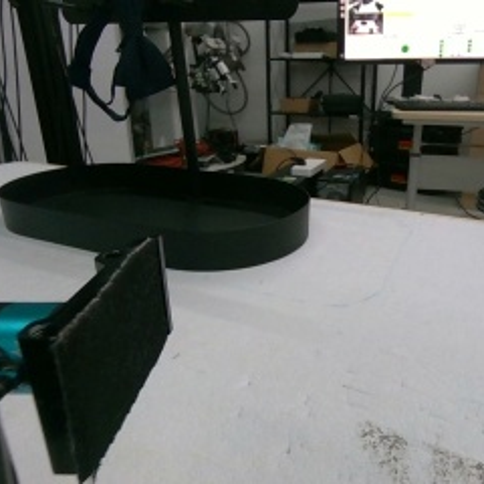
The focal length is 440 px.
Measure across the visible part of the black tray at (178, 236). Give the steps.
Real size ≈ 25.3 cm
Edges: (1, 201), (306, 231)
Apparent size = √((306 - 1)² + (231 - 201)²) = 306 px
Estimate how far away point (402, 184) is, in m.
2.881
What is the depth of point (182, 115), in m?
0.422
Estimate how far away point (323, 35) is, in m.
3.044
